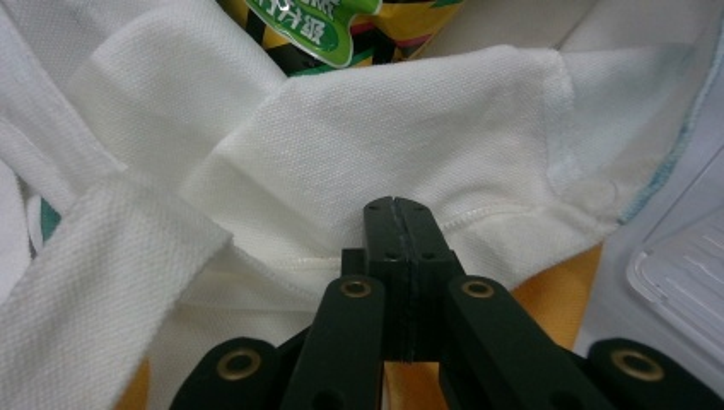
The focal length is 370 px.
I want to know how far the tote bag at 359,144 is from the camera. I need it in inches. around 5 inches
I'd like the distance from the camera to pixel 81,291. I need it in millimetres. around 78 millimetres
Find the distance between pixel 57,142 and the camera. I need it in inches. around 4 inches
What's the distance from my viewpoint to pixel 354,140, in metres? around 0.11 metres
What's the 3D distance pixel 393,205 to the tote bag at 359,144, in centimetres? around 2 centimetres
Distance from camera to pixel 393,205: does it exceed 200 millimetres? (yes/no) no
